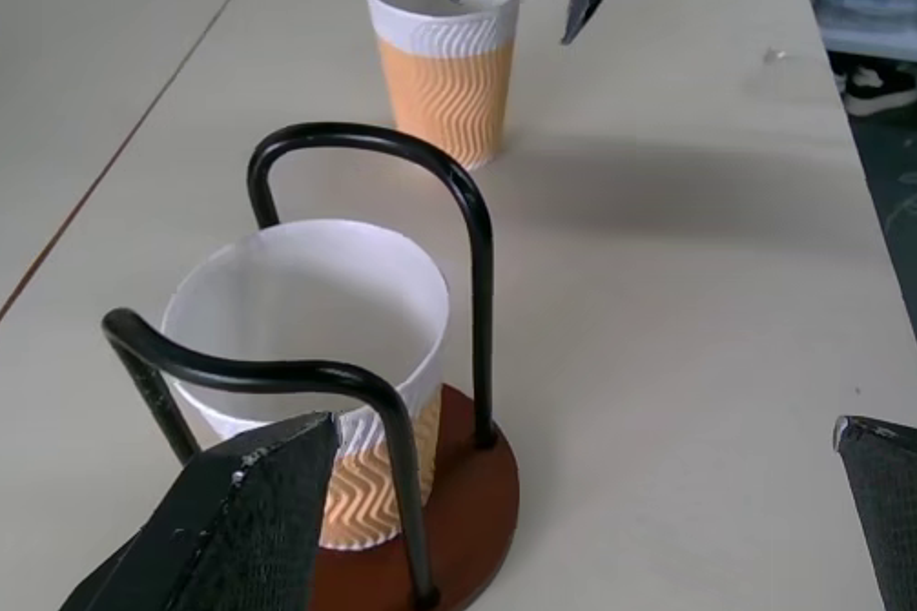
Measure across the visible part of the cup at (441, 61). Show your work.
Real size ≈ 5.7 cm
Edge pixels: (381, 61), (511, 61)
Apparent size = 511 − 381 = 130 px
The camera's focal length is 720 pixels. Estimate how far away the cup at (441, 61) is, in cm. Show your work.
Depth = focal length × real size ÷ apparent size = 720 × 5.7 ÷ 130 = 31.6 cm
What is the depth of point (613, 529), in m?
0.244
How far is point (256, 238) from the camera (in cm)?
19.4
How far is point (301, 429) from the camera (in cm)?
8.9
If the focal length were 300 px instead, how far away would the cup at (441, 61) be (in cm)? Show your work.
Depth = focal length × real size ÷ apparent size = 300 × 5.7 ÷ 130 = 13.2 cm
